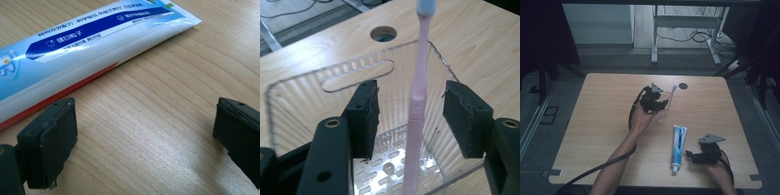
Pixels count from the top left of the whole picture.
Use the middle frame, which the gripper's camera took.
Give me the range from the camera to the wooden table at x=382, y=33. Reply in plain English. Measured from the camera, the wooden table at x=382, y=33 is 33 centimetres away.
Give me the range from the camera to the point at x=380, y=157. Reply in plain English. Measured from the camera, the point at x=380, y=157 is 19 centimetres away.
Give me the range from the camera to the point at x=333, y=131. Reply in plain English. Measured from the camera, the point at x=333, y=131 is 7 centimetres away.
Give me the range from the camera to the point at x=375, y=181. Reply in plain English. Measured from the camera, the point at x=375, y=181 is 18 centimetres away.
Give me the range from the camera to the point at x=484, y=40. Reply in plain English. Measured from the camera, the point at x=484, y=40 is 30 centimetres away.
